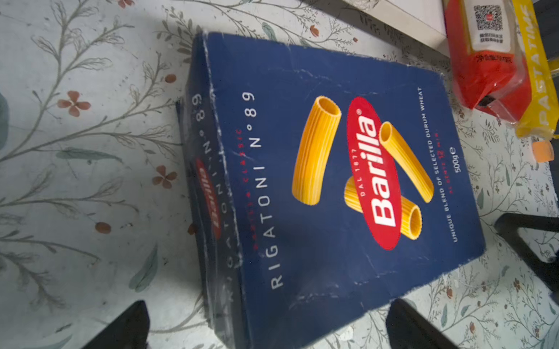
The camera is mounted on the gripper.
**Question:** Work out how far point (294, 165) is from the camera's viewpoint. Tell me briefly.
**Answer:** Point (294, 165) is at a depth of 12.4 centimeters.

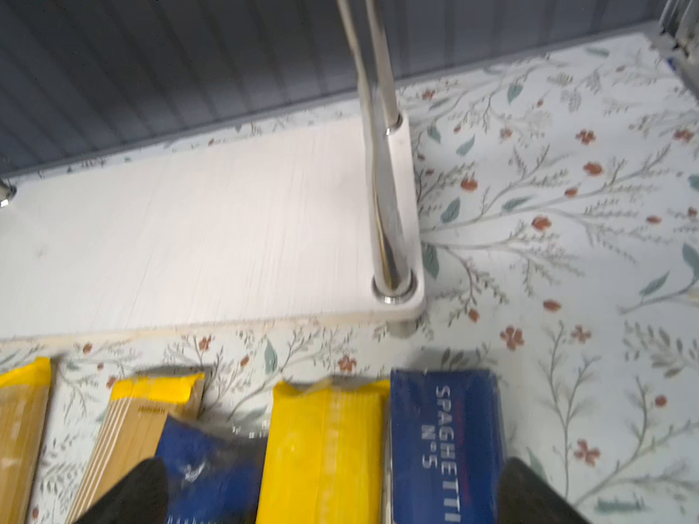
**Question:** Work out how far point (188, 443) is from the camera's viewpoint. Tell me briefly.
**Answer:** Point (188, 443) is at a depth of 26.3 centimeters.

